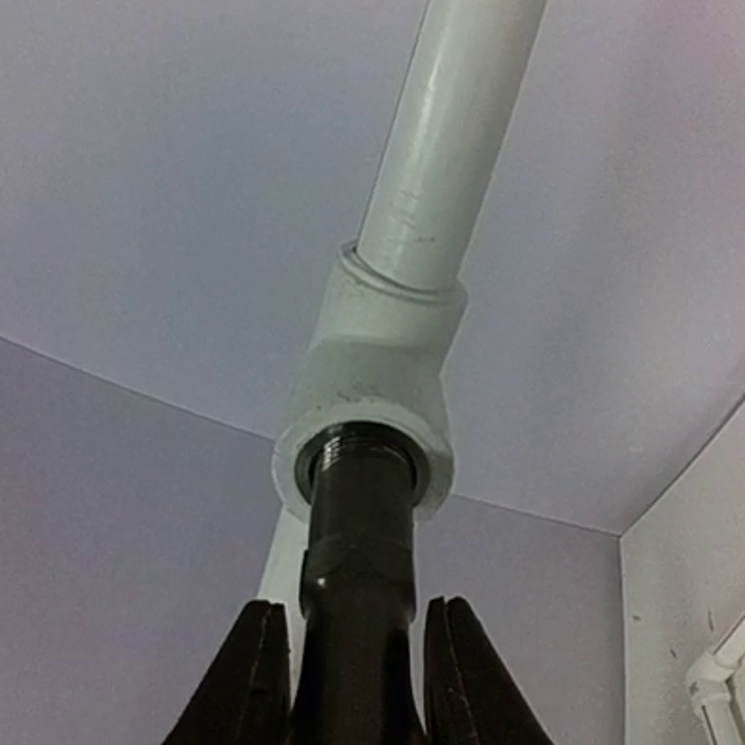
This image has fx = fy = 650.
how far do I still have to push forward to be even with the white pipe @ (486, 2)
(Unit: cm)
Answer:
about 7.2 centimeters
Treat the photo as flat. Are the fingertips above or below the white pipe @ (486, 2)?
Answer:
below
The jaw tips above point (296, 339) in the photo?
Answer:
no
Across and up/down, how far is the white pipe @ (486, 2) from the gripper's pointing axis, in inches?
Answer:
1.0 inches to the right, 3.5 inches up
